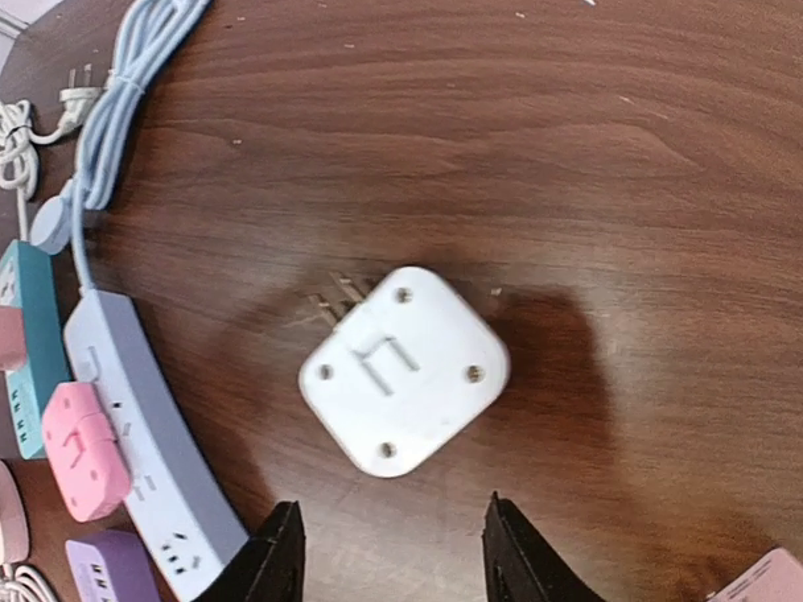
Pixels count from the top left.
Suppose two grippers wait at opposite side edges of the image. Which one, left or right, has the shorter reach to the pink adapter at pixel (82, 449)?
left

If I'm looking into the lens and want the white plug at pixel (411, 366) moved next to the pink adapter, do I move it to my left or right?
right

